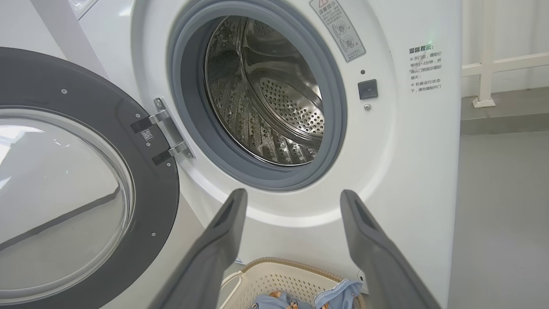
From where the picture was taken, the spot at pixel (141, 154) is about 44.4 cm away.
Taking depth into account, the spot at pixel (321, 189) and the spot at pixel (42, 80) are 45.6 cm apart.
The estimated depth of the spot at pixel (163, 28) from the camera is 37.6 cm.
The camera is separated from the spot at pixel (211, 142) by 48.6 cm.
